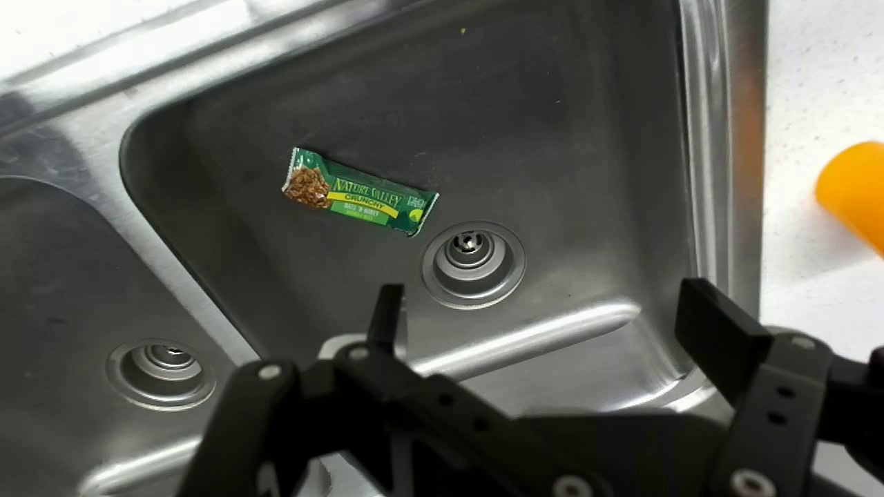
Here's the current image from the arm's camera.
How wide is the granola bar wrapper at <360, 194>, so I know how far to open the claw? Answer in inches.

1.7 inches

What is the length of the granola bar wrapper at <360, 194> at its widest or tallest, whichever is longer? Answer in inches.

5.1 inches

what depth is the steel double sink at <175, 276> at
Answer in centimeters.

35.6 centimeters

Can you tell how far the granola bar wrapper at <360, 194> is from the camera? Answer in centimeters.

45.3 centimeters

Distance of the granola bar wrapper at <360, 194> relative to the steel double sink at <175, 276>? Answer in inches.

6.4 inches

